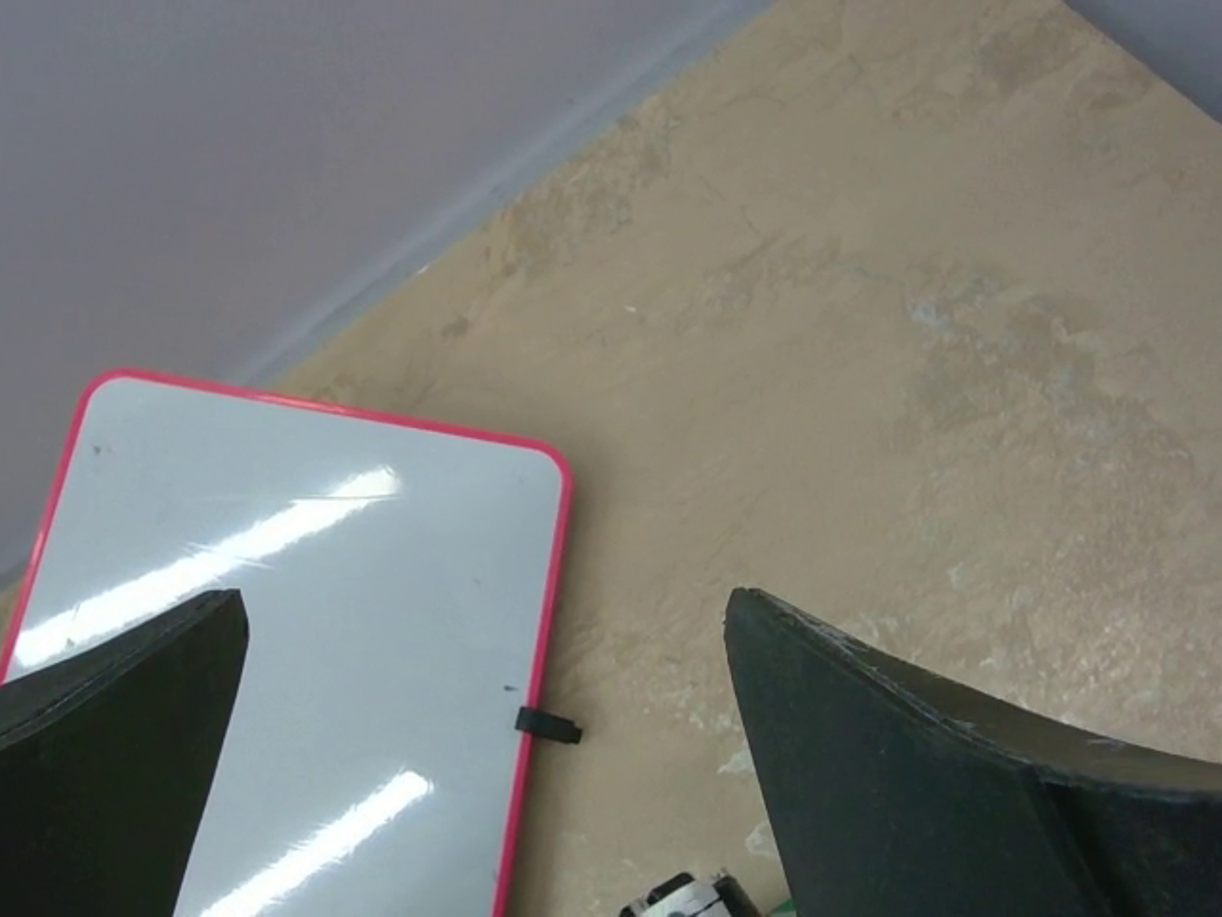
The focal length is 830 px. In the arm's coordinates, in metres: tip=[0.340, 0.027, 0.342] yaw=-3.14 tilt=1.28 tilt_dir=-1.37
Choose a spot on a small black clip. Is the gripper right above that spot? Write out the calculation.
Small black clip: pixel (547, 723)
Where the gripper would land: (840, 749)
Gap right in the picture: about -0.142 m
Gap up in the picture: about 0.018 m
Picture right, in the arm's axes = (cos(yaw), sin(yaw)) = (cos(-3.14), sin(-3.14)) = (-1.000, -0.002)
Picture up, in the arm's axes = (-sin(yaw), cos(yaw)) = (0.002, -1.000)
Move = gap right * picture right + gap up * picture up = -0.142 * (-1.000, -0.002) + 0.018 * (0.002, -1.000) = (0.142, -0.018) m
Goal = tip + move = (0.340, 0.027) + (0.142, -0.018) = (0.482, 0.009) m
Distance to move = sqrt(0.142^2 + (-0.018)^2) = 0.143 m
Lined up (within 0.02 m)? 0.143 >= 0.02, so no
